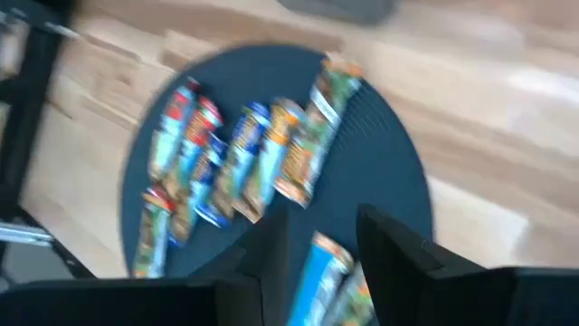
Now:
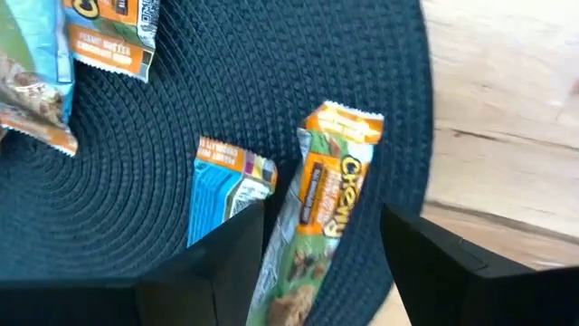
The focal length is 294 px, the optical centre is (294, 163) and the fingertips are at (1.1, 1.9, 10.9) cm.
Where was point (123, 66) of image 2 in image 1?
[295, 197]
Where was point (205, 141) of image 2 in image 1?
[320, 236]
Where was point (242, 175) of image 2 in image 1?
[333, 254]
